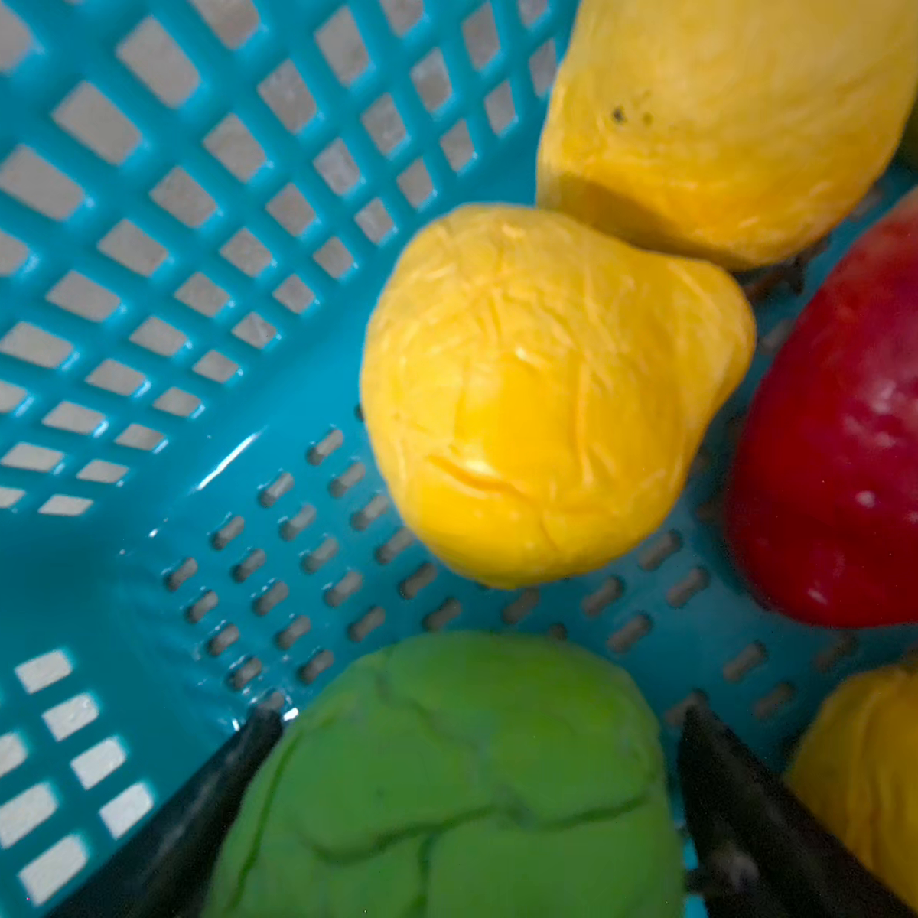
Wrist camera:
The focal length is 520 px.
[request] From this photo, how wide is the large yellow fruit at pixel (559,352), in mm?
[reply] 48 mm
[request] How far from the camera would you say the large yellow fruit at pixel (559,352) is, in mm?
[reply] 64 mm
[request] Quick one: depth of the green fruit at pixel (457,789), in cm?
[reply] 5.7 cm
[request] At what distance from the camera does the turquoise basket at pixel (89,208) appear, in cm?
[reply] 7.0 cm
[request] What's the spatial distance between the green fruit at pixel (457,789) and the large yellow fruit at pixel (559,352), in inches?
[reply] 1.9 in
